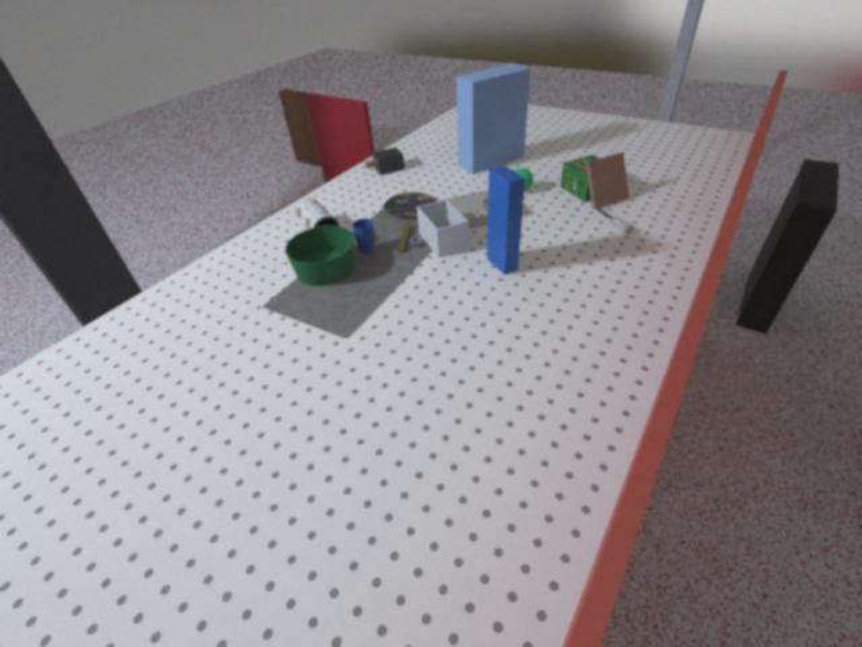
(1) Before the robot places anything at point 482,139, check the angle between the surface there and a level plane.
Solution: Approximately 90 deg.
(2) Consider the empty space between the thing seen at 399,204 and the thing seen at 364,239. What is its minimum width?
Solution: Approximately 12.6 cm.
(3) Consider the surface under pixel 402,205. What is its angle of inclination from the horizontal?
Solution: Approximately 2 deg.
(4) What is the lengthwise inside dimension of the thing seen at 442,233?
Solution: Approximately 10.8 cm.
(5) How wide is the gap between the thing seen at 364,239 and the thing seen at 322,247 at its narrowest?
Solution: Approximately 1.0 cm.
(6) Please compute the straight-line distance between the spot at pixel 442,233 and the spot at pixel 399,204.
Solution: Approximately 27.9 cm.
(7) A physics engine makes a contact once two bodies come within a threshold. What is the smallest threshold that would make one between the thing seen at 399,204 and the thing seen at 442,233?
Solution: Approximately 6.4 cm.
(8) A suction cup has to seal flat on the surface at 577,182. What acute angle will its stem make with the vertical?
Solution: Approximately 90 deg.
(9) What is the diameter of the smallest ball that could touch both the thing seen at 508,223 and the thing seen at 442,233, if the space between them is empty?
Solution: Approximately 5.8 cm.
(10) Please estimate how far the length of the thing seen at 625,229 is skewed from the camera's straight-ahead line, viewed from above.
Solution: Approximately 19 deg.
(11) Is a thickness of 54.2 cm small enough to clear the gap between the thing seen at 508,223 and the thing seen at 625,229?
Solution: No.
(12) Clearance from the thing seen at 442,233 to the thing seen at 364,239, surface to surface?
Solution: Approximately 11.0 cm.
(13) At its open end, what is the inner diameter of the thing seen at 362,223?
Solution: Approximately 4.2 cm.
